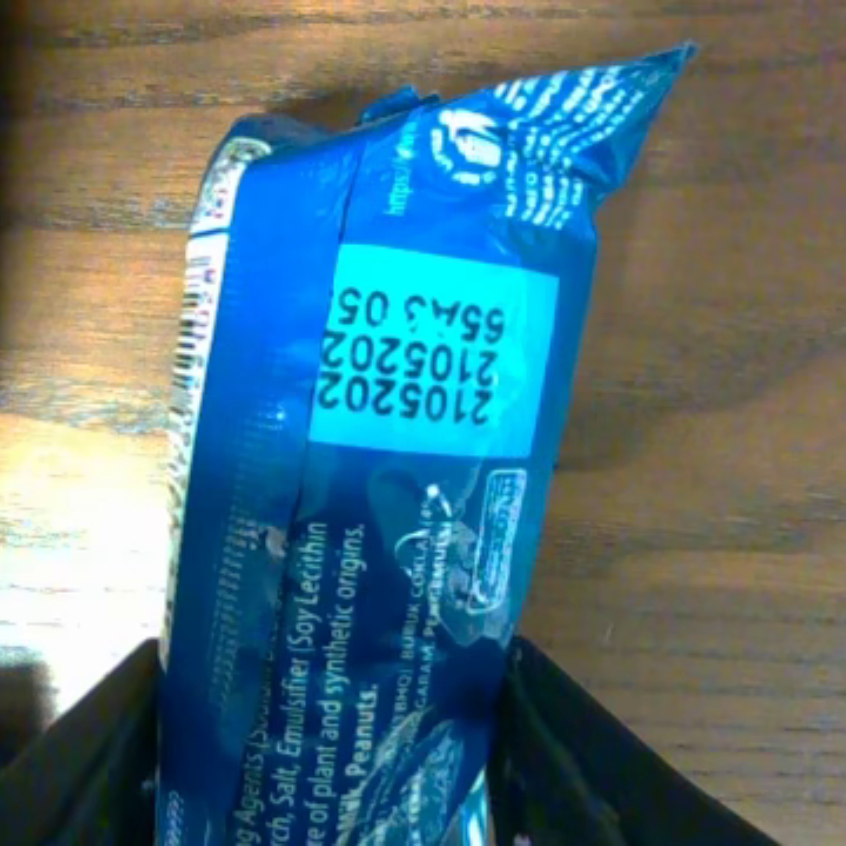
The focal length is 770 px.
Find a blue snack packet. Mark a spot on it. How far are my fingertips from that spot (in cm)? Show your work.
Where the fingertips would meet: pixel (325, 699), depth ≈ 9.5 cm
Blue snack packet: pixel (381, 447), depth ≈ 6.6 cm
Ahead = object depth - fingertip depth = 6.6 - 9.5 = -2.9 cm
Right of the fingertips ≈ 0.5 cm
Down from the fingertips ≈ -3.2 cm
Straight-line distance = √(ahead² + right² + down²) = √((-2.9)² + 0.5² + (-3.2)²) = 4.3 cm
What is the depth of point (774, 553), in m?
0.105
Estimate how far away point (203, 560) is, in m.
0.069
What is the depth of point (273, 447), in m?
0.066
